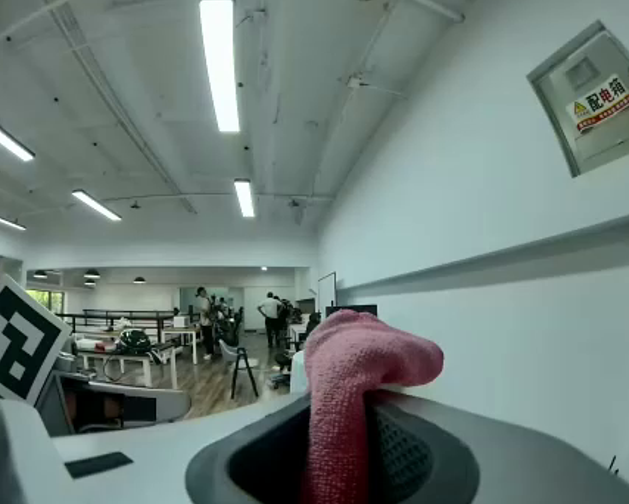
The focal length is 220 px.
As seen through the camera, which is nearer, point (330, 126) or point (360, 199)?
point (330, 126)

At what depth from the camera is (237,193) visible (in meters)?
3.114

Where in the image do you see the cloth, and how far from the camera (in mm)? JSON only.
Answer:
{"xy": [342, 422], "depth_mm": 77}

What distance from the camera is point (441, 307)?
1.429 meters

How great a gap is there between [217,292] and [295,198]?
318.7 centimetres

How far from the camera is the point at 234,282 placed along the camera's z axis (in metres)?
5.388

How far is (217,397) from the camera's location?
8.284 feet

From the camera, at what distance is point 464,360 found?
113.3 centimetres

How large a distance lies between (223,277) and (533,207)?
18.798 ft

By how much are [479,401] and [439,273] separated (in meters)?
0.924

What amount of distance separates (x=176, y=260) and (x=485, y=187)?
17.269 feet

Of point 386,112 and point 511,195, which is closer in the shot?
point 511,195

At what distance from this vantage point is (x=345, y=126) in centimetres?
225.0

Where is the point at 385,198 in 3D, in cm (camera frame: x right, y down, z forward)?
(67.8, -53.5, 208.9)

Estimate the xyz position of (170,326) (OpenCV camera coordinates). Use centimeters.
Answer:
(-332.3, 159.8, 449.9)

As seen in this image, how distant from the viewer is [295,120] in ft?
8.082

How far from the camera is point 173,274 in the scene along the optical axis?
517.0 cm
